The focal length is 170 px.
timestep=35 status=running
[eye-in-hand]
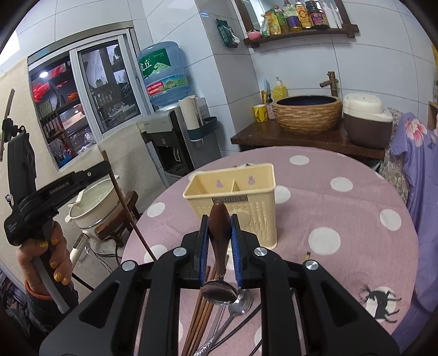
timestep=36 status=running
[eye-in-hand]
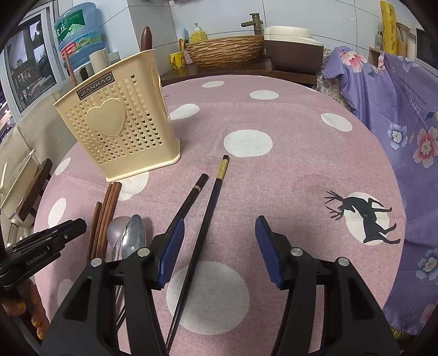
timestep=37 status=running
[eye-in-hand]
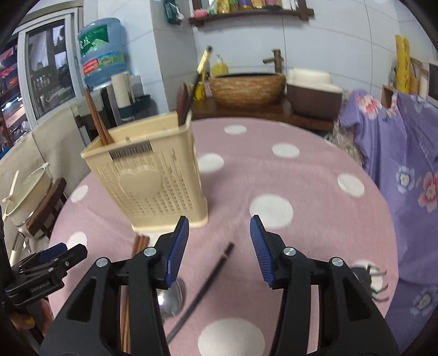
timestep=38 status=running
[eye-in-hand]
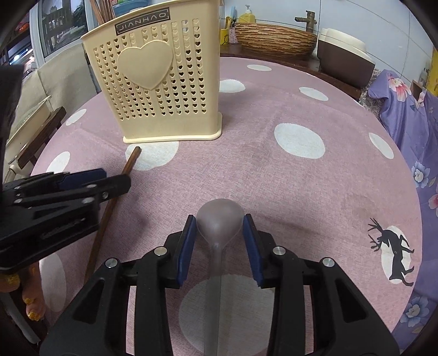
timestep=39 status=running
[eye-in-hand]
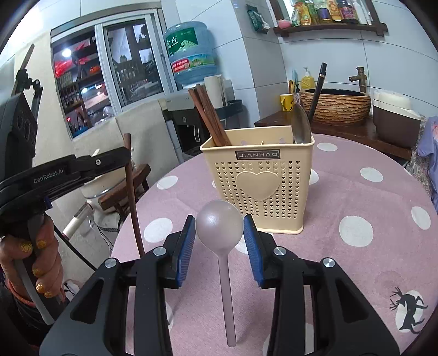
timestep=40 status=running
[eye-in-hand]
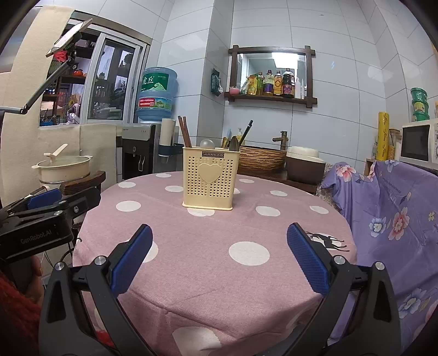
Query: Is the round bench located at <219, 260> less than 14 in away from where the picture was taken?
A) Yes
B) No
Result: A) Yes
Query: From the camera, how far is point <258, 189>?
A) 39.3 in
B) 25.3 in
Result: B) 25.3 in
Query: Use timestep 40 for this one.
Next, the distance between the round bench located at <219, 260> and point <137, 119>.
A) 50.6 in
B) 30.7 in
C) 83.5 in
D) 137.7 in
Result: A) 50.6 in
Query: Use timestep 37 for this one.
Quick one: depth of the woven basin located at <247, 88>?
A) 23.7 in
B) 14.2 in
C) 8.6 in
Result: A) 23.7 in
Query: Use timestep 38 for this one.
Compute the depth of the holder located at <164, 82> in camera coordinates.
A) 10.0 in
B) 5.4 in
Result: B) 5.4 in
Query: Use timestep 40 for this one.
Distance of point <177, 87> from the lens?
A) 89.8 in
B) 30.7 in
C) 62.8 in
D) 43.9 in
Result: D) 43.9 in
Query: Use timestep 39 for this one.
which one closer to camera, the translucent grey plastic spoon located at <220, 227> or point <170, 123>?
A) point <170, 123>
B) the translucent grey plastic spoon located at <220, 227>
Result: B) the translucent grey plastic spoon located at <220, 227>
